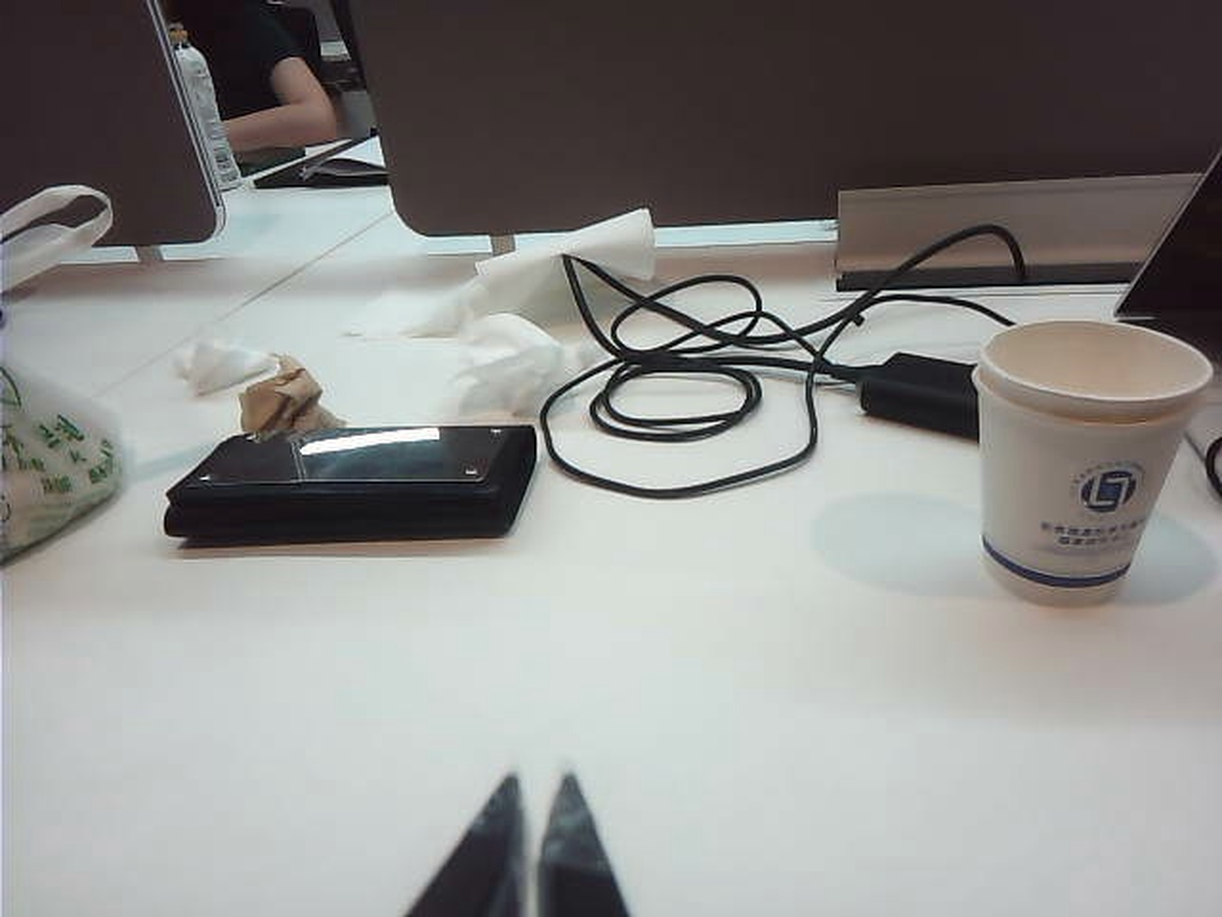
Operator: Report the depth value at the black wallet-like case near (354, 484).
Robot: It's 16.8 inches away.
Operator: how long the black wallet-like case near (354, 484) in real life
Robot: It comes to about 7.1 inches.
